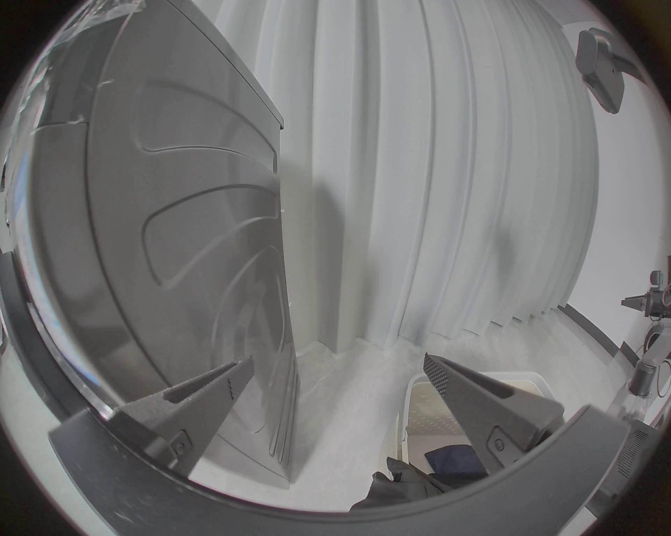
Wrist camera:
depth of the spot at (392, 159)
Report lengths in cm.
Answer:
The camera is separated from the spot at (392, 159) by 51.4 cm.
Roughly how far is the spot at (392, 159) from the spot at (309, 367) in the actual scene in cm?
Answer:
distance from the spot at (392, 159) to the spot at (309, 367) is roughly 83.3 cm
depth from camera for the spot at (309, 367)
Report lengths in cm.
Answer:
Looking through the camera, the spot at (309, 367) is about 69.6 cm away.
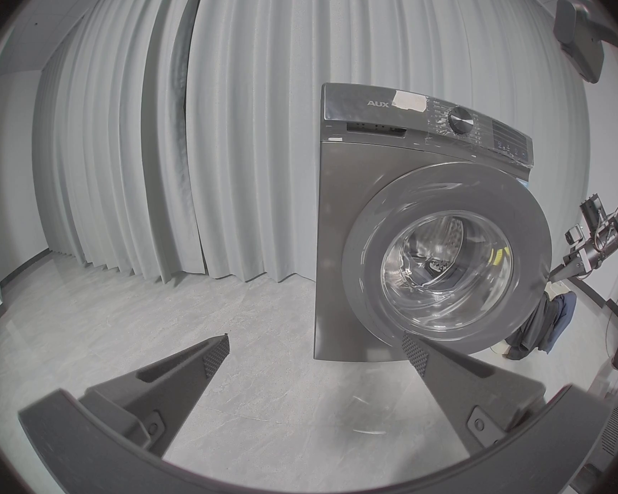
depth of the spot at (197, 119)
Report lengths in cm.
Answer:
The camera is separated from the spot at (197, 119) by 72.4 cm.
Roughly how far is the spot at (337, 184) from the spot at (433, 111) in the actual scene in cm?
Answer:
distance from the spot at (337, 184) to the spot at (433, 111) is roughly 26.0 cm
depth from camera for the spot at (433, 111)
Report lengths in cm.
Answer:
Looking through the camera, the spot at (433, 111) is about 27.6 cm away.
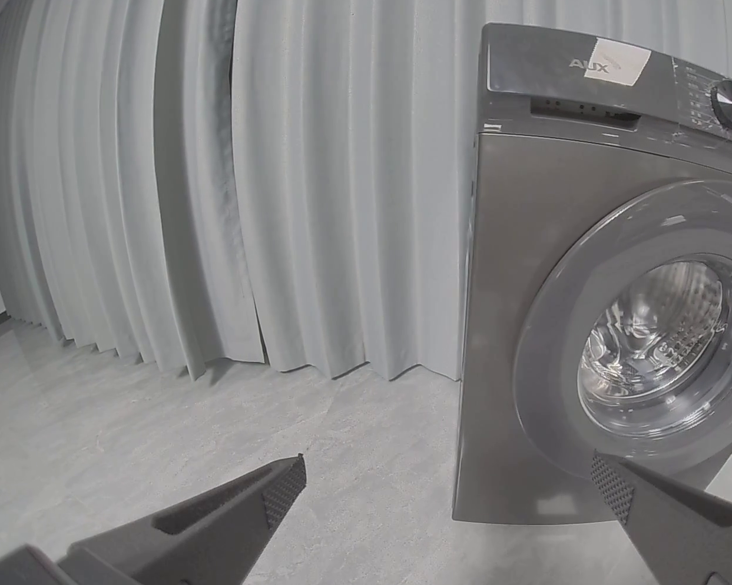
depth of the spot at (166, 247)
Report lengths in cm.
Answer:
The camera is separated from the spot at (166, 247) by 88.9 cm.
Roughly how far is the spot at (166, 247) from the spot at (280, 302) in the actual scene in cm?
Answer:
distance from the spot at (166, 247) to the spot at (280, 302) is roughly 39.8 cm
depth from camera for the spot at (382, 456)
Report lengths in cm.
Answer:
Looking through the camera, the spot at (382, 456) is about 73.9 cm away.
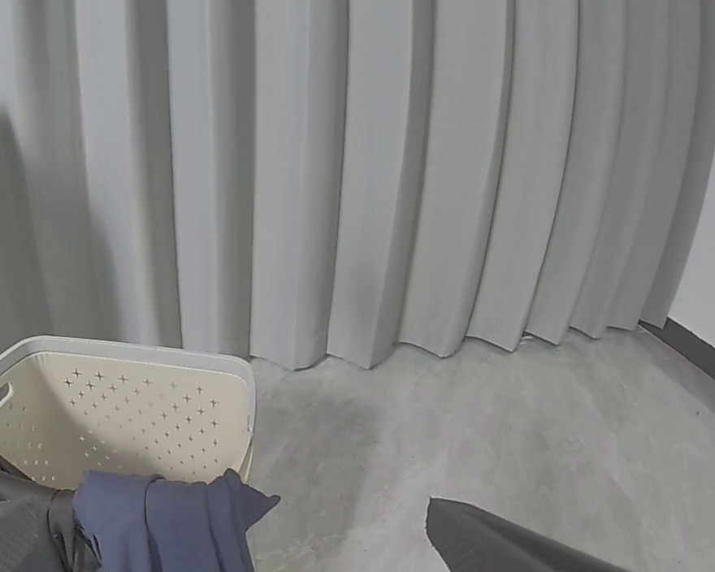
depth of the spot at (511, 421)
Report lengths in cm.
Answer:
The camera is separated from the spot at (511, 421) by 104.6 cm.
Roughly how far is the spot at (249, 302) from the spot at (511, 421) in the actual scene in cm?
Answer:
distance from the spot at (249, 302) to the spot at (511, 421) is roughly 71.6 cm
depth from camera for the spot at (249, 302)
Report lengths in cm.
Answer:
Looking through the camera, the spot at (249, 302) is about 104.7 cm away.
